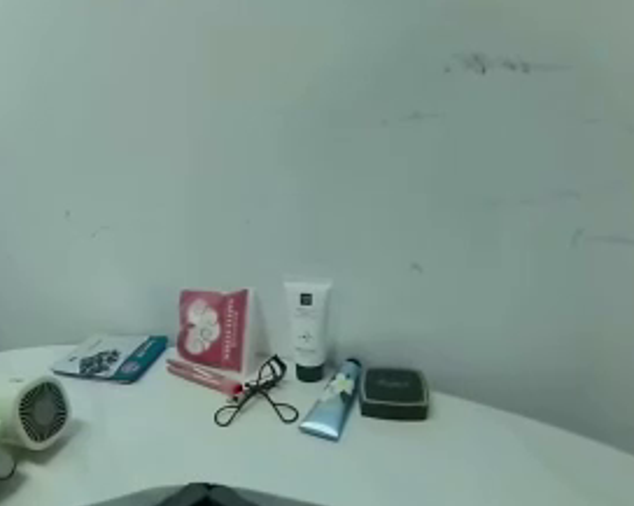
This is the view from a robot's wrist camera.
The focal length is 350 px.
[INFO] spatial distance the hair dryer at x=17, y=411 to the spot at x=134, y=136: 13.9 inches.
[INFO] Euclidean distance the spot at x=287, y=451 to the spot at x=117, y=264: 14.3 inches.
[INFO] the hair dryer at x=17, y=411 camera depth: 8.1 inches.
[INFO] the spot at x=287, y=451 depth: 10.8 inches.
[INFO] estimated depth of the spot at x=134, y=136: 16.0 inches.
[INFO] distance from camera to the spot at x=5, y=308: 22.7 inches.
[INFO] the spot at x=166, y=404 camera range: 13.0 inches.
